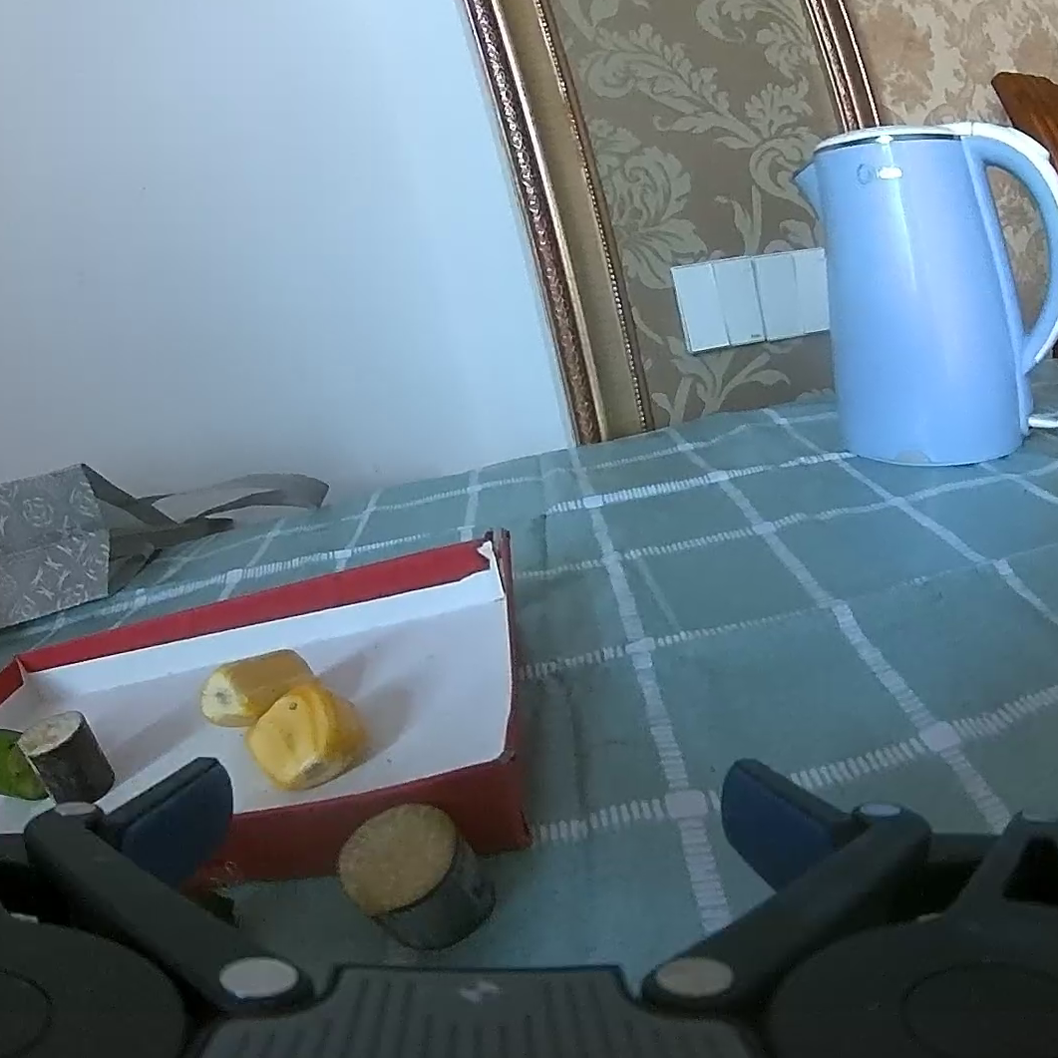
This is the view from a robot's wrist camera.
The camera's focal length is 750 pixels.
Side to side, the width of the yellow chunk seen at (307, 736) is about 1.8 inches.
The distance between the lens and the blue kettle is 16.4 inches.
